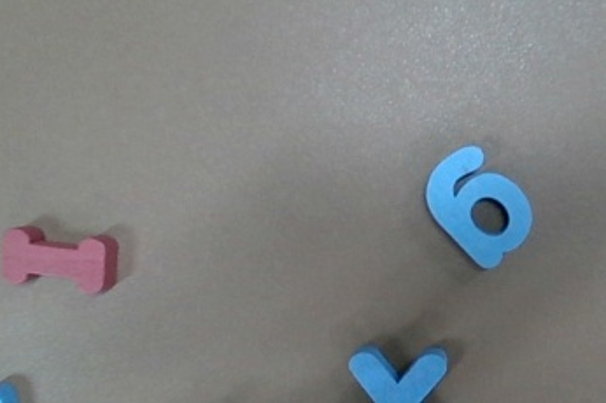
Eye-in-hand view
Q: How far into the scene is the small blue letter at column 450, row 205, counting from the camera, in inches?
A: 7.6 inches
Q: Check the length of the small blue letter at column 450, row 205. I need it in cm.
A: 3.2 centimetres
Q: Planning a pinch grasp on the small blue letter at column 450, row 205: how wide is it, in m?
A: 0.022 metres
